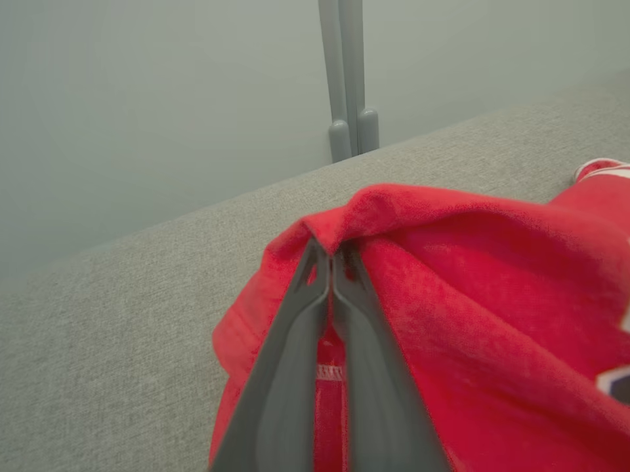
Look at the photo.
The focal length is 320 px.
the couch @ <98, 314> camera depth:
199mm
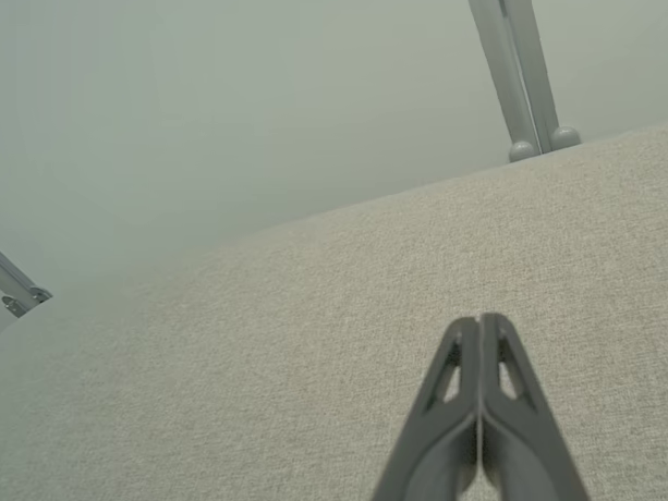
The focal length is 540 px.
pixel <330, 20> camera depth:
654mm
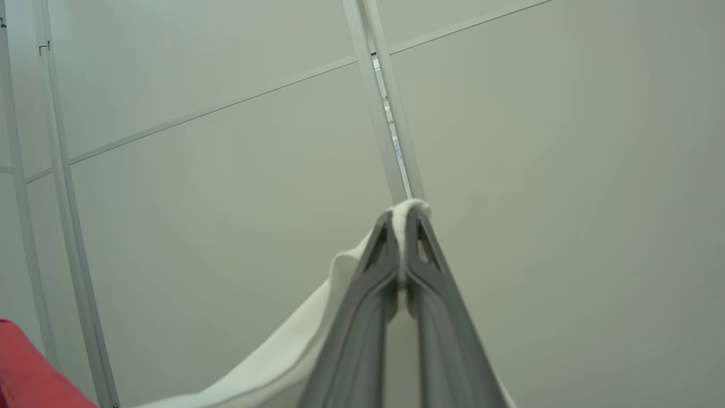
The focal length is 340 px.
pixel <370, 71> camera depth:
602mm
